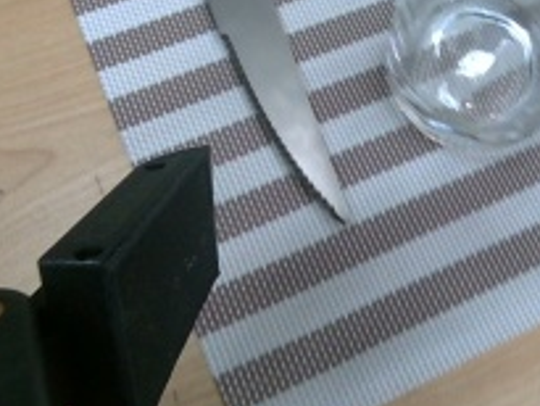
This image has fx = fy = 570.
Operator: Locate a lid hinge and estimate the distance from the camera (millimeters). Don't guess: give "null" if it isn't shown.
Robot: null
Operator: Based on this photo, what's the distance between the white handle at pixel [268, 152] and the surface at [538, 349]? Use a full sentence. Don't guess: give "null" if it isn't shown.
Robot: null
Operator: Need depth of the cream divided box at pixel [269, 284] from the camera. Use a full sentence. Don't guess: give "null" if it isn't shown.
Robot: null
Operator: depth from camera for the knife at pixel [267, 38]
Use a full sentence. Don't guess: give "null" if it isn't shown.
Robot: In camera coordinates, the knife at pixel [267, 38] has a depth of 185 millimetres.
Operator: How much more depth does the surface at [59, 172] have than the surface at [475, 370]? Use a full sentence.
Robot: In this image, the surface at [59, 172] is behind the surface at [475, 370] by roughly 27 millimetres.
